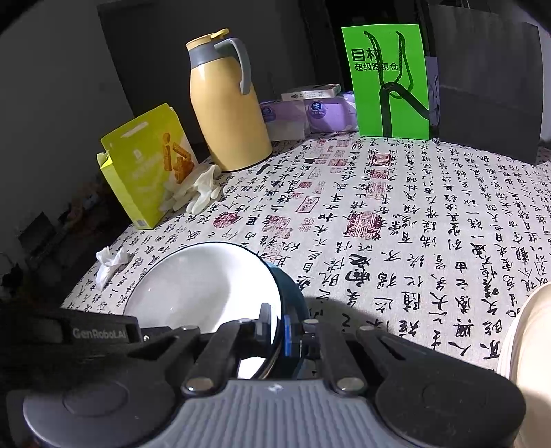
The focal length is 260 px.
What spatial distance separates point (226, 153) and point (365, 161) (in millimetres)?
298

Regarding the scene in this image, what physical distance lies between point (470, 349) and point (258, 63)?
10.198 ft

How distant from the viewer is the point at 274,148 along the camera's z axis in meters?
0.61

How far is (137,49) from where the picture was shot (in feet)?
5.72

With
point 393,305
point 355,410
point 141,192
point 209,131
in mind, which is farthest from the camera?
point 209,131

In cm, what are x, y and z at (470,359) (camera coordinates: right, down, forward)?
(17.2, 9.8, 16.2)

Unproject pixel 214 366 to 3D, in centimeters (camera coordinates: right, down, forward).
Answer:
(-1.7, 3.2, 6.4)

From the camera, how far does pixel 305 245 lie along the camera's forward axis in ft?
1.06

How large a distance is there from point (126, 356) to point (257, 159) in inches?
21.36

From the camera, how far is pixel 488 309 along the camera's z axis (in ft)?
0.61

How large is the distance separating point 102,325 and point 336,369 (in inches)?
3.96

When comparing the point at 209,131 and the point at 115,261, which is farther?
the point at 209,131

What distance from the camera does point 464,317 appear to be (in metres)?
0.19

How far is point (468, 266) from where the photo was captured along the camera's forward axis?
0.758ft

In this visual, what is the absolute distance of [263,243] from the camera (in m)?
0.35

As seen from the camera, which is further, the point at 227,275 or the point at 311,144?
the point at 311,144

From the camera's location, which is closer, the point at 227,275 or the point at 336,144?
the point at 227,275

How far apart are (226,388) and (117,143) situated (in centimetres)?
46.9

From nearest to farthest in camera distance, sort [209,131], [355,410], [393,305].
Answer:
1. [355,410]
2. [393,305]
3. [209,131]

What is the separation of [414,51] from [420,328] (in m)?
0.53

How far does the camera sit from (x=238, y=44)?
0.37m

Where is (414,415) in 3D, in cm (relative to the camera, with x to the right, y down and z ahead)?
(3.1, 3.7, 4.2)

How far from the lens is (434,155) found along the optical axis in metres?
0.42
